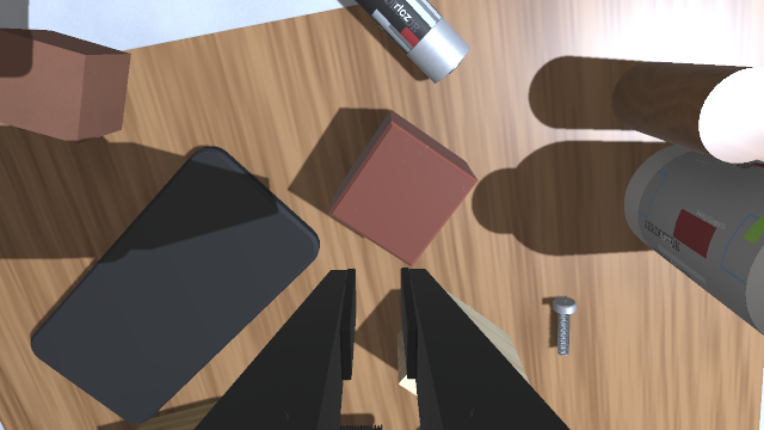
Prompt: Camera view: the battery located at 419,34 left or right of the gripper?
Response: Right.

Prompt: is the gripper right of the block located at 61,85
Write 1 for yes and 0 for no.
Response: 1

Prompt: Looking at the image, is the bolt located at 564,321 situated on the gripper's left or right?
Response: Right.

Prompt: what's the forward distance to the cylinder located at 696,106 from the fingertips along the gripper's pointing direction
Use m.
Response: 0.036 m.

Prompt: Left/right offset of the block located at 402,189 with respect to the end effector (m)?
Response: Right 0.010 m.

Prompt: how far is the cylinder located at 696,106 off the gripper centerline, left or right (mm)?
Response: Right 106 mm.

